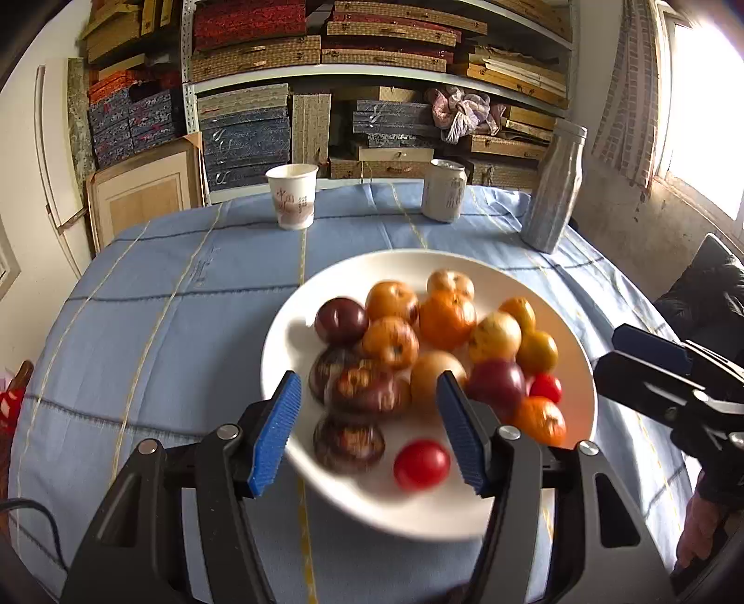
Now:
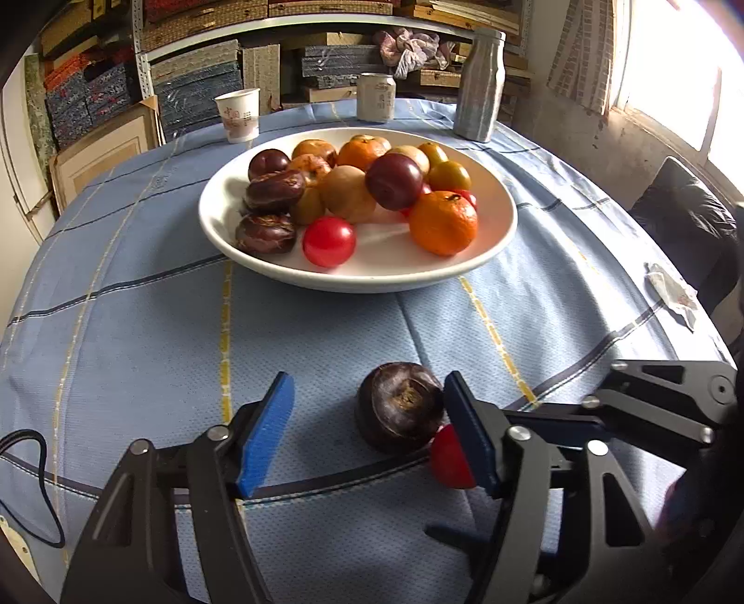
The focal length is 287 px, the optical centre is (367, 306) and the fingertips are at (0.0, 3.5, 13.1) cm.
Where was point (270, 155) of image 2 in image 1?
[343, 308]
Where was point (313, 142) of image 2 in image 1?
[392, 287]
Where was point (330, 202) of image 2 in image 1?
[421, 402]
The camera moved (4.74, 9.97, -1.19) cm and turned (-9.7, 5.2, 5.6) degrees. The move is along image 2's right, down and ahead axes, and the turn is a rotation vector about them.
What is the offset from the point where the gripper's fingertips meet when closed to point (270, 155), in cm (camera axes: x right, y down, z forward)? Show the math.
In image 1: (343, 308)
Lens distortion: too large to triangulate
Estimated depth ≈ 21.0 cm
Right of the camera ≈ -8.3 cm
Down from the camera ≈ -12.9 cm
Offset = (right, down, depth) − fingertips = (-8.3, -12.9, 21.0) − (0.0, 3.5, 13.1) = (-8.3, -16.4, 7.9) cm
Between the fingers? no
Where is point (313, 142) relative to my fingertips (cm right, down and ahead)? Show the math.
In image 1: (392, 287)
Lens distortion: too large to triangulate
Estimated depth ≈ 23.1 cm
Right of the camera ≈ -5.1 cm
Down from the camera ≈ -15.2 cm
Offset = (right, down, depth) − fingertips = (-5.1, -15.2, 23.1) − (0.0, 3.5, 13.1) = (-5.1, -18.7, 10.0) cm
Between the fingers? no
